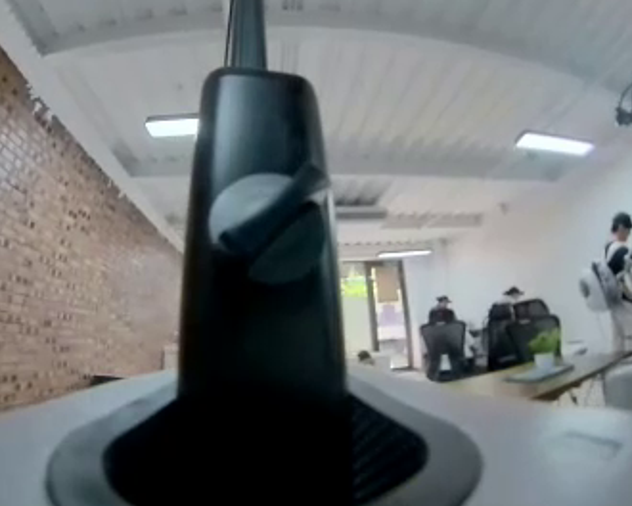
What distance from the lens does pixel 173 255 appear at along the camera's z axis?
375.9 centimetres

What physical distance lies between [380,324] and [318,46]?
4.459 metres

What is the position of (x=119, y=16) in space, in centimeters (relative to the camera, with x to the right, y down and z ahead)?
(-103.5, -134.1, 105.3)

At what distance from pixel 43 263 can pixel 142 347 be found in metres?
1.747

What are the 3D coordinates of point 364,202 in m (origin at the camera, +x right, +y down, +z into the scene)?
(0.650, -0.659, 3.814)

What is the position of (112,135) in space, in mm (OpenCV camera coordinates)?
(-1738, -1026, 1959)

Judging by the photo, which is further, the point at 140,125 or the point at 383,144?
the point at 383,144

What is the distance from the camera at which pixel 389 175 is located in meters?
2.856

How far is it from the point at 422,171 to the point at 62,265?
3242 millimetres

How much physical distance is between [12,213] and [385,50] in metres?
2.420

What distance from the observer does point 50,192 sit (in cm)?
124.2

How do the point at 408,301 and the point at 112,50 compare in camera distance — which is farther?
the point at 408,301

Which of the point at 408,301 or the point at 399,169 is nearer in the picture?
the point at 399,169

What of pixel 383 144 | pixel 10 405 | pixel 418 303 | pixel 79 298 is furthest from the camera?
pixel 418 303

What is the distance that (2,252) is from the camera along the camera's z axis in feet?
2.951

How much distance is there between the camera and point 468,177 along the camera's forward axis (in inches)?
118.20

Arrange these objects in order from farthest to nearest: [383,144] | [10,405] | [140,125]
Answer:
[383,144], [140,125], [10,405]

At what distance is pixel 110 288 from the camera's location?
6.600 ft

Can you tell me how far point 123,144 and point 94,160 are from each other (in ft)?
1.700

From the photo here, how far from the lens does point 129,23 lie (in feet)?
3.609

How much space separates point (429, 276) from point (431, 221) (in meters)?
1.309

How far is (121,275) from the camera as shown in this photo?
87.62 inches

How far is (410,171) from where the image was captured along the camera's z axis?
9.512 feet
